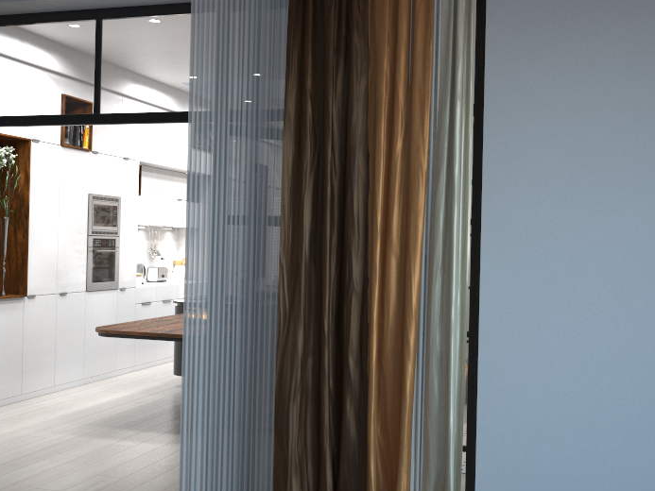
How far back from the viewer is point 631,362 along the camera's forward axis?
340cm

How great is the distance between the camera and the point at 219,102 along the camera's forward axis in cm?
391

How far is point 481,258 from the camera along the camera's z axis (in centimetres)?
358

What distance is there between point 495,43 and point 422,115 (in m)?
0.44

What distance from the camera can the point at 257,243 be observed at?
3.84 meters

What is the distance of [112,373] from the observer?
911 cm

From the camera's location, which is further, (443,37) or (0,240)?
(0,240)

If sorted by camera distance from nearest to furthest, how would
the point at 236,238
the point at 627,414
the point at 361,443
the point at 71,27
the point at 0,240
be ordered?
the point at 627,414 → the point at 361,443 → the point at 236,238 → the point at 71,27 → the point at 0,240

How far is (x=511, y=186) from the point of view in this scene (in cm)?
355

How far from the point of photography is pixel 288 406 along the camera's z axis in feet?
11.9

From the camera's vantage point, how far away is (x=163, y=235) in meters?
11.2

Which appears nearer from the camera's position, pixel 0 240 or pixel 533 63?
pixel 533 63

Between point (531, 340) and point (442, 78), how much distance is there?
117 centimetres

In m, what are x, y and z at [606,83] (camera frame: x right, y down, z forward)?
(1.15, -0.67, 3.43)

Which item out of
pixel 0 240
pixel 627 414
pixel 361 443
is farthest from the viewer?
pixel 0 240

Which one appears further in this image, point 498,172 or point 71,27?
point 71,27

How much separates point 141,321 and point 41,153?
1.96 metres

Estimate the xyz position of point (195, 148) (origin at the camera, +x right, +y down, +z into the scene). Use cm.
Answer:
(-63, -46, 397)

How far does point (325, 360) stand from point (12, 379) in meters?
4.89

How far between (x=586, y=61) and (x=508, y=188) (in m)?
0.61

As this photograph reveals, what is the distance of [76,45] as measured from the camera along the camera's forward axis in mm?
4456

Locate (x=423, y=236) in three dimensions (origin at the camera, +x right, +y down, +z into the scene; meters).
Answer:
(0.42, -0.04, 3.60)

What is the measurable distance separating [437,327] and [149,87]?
77.1 inches
